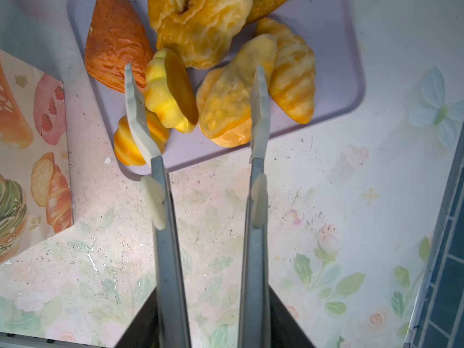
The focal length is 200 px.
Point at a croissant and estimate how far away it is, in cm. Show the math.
Pixel: (58, 206)
Endpoints: (56, 165), (59, 231)
Size in the image = √((59 − 56)² + (231 − 165)²) = 66 px
Real size ≈ 9.2 cm
Depth = focal length × real size / size in the image = 200 × 9.2 / 66 = 27.9 cm
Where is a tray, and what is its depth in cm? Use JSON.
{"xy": [319, 19], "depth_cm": 28.4}
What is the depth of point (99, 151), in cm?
30.7
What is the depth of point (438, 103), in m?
0.299
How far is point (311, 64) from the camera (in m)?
0.251
